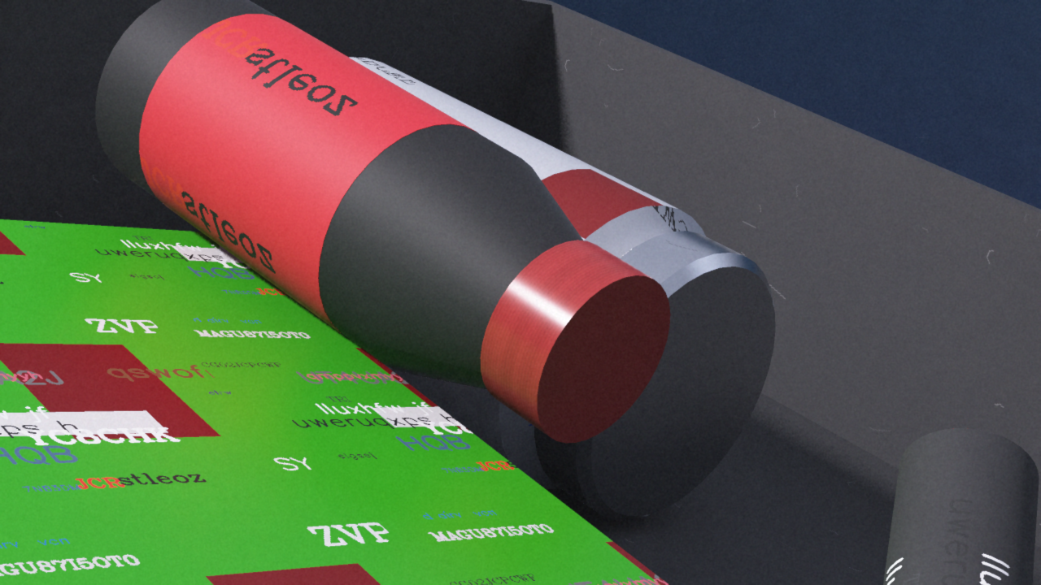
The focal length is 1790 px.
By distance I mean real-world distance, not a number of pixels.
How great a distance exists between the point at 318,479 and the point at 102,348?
45 millimetres

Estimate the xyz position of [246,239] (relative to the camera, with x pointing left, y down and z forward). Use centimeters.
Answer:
(4.8, -0.9, 31.3)

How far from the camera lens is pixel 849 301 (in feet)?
1.481

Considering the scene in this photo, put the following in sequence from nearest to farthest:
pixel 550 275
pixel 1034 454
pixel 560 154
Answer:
1. pixel 550 275
2. pixel 560 154
3. pixel 1034 454

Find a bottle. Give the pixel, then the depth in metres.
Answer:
(378, 213), 0.290 metres

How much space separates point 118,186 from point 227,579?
0.230 meters

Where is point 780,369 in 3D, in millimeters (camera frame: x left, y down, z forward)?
(-67, 20, 465)

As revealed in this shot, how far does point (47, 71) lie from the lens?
40.2 centimetres

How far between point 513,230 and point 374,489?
54mm

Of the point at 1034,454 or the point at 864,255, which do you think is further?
the point at 864,255

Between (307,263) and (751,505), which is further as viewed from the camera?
(751,505)

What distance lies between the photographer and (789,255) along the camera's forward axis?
463 millimetres

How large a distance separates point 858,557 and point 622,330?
0.397 ft

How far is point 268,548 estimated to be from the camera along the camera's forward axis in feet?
0.741

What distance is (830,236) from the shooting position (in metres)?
0.455

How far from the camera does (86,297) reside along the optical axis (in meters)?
0.290

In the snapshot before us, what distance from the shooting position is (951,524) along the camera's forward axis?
224mm

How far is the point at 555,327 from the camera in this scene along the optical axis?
0.895ft
